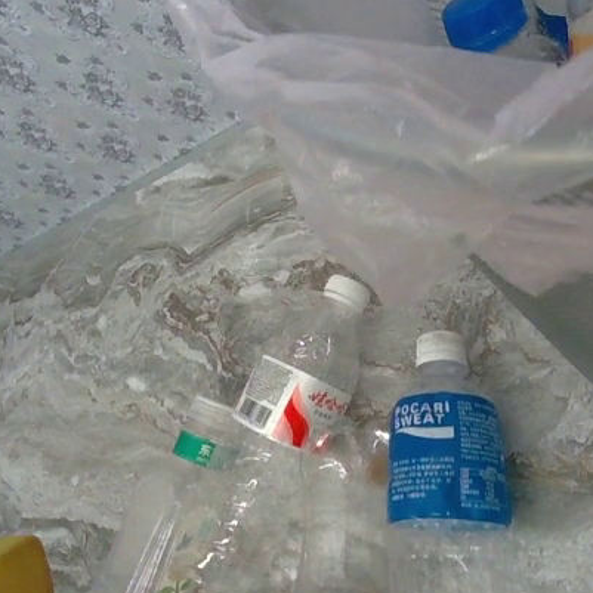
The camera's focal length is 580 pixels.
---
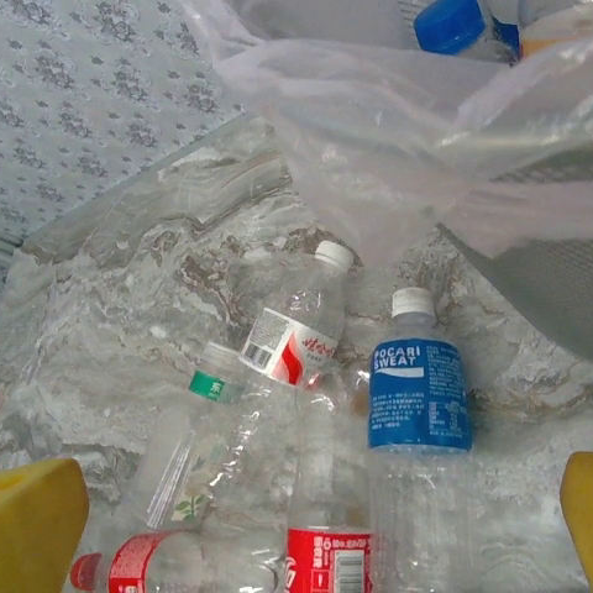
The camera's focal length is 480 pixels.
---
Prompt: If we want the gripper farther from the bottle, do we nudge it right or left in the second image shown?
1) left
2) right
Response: 1

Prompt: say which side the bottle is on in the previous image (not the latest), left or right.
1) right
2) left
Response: 1

